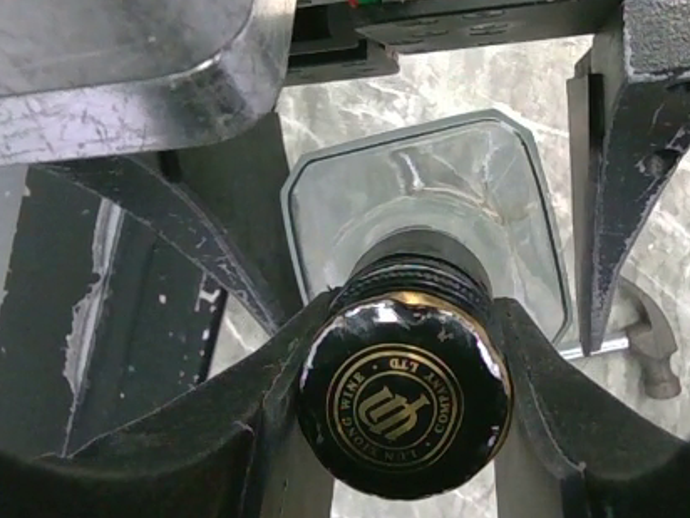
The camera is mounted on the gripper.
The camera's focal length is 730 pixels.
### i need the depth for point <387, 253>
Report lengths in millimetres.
135mm

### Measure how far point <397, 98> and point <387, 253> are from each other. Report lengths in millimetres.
248mm

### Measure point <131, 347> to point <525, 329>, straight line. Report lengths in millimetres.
332mm

